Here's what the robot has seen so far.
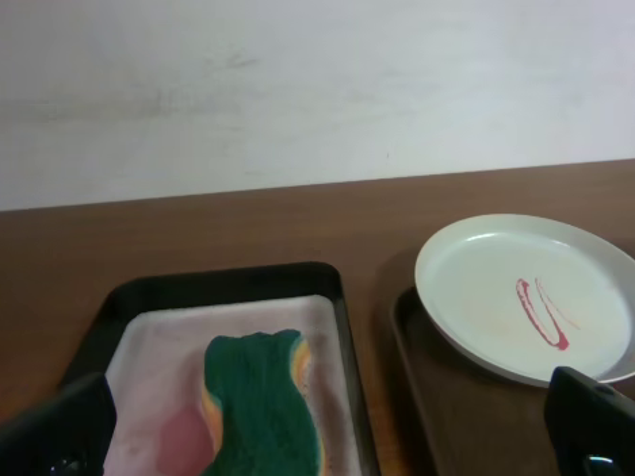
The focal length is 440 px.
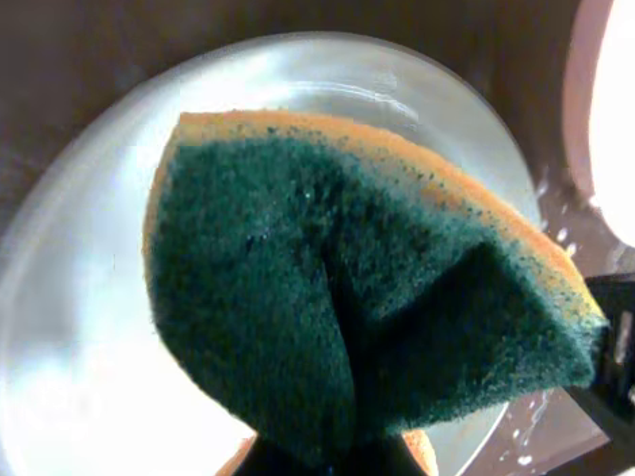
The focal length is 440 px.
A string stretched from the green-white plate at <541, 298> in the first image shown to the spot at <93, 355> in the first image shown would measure 35.5 cm.
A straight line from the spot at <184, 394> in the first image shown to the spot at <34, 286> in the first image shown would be 24.7 cm long.
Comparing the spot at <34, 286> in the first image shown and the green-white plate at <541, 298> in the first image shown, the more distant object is the spot at <34, 286> in the first image shown.
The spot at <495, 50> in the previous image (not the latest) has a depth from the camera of 56.0 cm.
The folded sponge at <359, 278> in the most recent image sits 6.8 cm from the camera.
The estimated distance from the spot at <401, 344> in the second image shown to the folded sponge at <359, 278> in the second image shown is 1.3 cm.
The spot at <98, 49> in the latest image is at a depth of 11.6 cm.
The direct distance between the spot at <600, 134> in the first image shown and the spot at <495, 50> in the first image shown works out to 21.5 cm.
